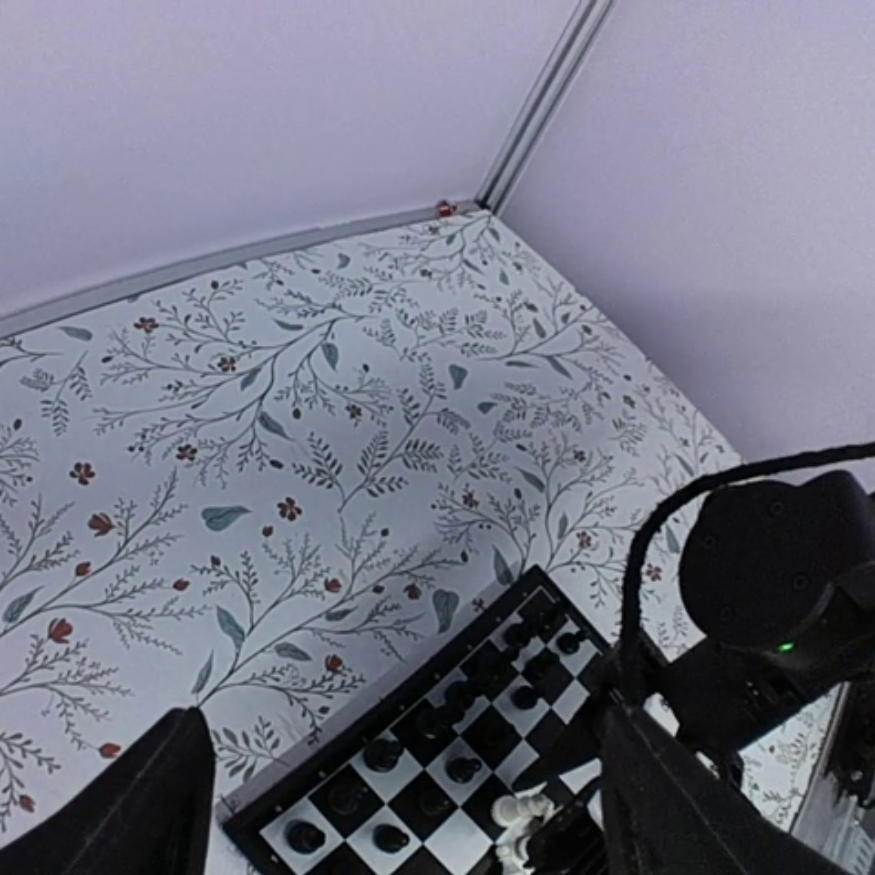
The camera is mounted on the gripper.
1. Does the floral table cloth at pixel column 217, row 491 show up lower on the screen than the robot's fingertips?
No.
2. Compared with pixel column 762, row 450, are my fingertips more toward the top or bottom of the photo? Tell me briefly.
The fingertips are closer to the bottom edge than pixel column 762, row 450.
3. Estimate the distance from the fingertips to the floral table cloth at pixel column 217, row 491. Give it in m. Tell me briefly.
About 0.332 metres straight-line.
